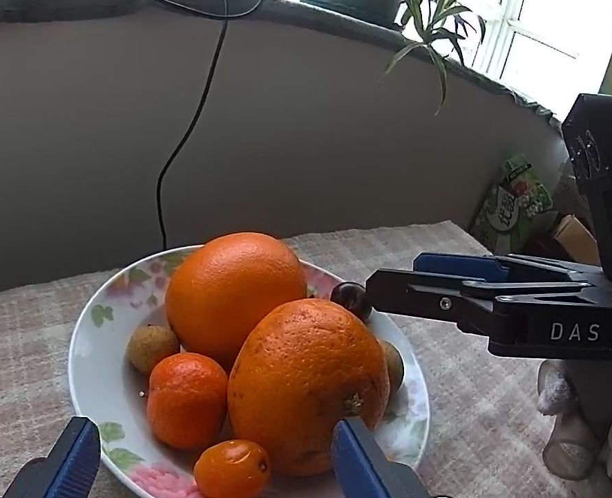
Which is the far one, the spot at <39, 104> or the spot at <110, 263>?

That's the spot at <110, 263>.

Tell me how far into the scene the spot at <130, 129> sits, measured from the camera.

Depth: 33.9cm.

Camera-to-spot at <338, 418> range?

The spot at <338, 418> sits about 14.7cm away.

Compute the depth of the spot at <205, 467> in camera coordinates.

The spot at <205, 467> sits about 13.3cm away.

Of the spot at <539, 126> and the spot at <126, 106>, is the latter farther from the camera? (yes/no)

No.

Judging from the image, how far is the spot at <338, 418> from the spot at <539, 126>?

~92.5cm

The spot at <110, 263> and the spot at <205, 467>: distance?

They're about 31.0cm apart.

